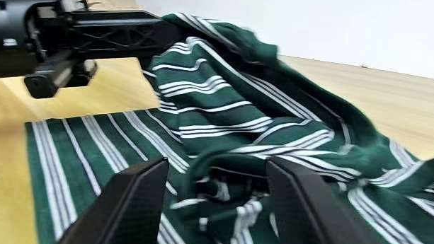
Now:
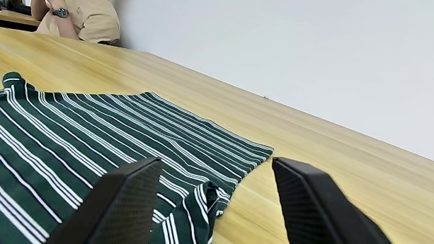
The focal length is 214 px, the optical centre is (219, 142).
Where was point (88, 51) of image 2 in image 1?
hidden
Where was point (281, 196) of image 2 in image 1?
on the gripper
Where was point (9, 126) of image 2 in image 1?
hidden
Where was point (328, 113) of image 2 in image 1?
out of view
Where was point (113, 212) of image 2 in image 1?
on the gripper
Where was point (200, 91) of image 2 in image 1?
hidden
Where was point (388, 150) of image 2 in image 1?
out of view
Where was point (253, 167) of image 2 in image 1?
out of view
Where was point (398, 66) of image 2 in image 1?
out of view
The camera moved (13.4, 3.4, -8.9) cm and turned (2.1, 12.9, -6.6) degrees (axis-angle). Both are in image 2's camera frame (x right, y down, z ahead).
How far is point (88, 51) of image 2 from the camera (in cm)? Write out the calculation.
In image 1: hidden, so can't triangulate
Depth ~ 69.8 cm
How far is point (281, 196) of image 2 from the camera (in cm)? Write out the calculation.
In image 1: it moves with the camera, so can't triangulate
Depth ~ 9.3 cm
